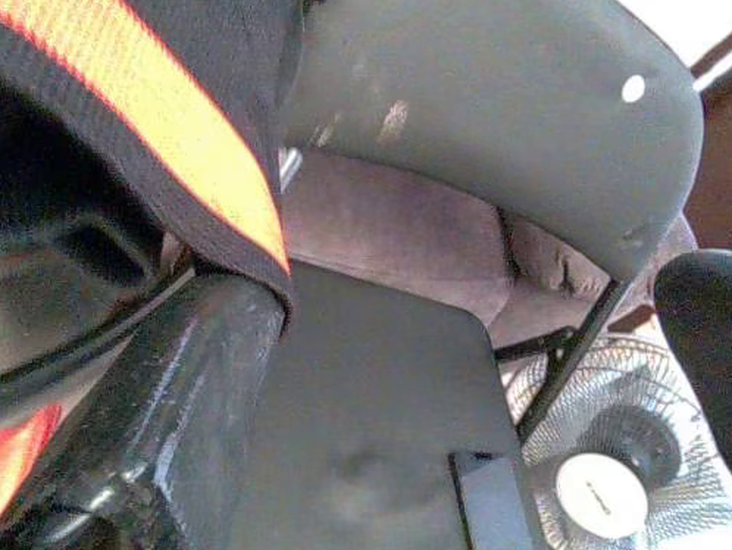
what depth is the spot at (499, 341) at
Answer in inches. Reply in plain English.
Measured from the camera, the spot at (499, 341) is 32.6 in away.
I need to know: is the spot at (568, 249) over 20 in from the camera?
yes
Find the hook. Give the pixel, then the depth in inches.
I don't see the hook anywhere in the frame.
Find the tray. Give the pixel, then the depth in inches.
I'd need a view that shows the tray, and this one doesn't.
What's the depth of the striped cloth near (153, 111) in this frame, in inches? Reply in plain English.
From the viewpoint of this photo, the striped cloth near (153, 111) is 3.2 in away.
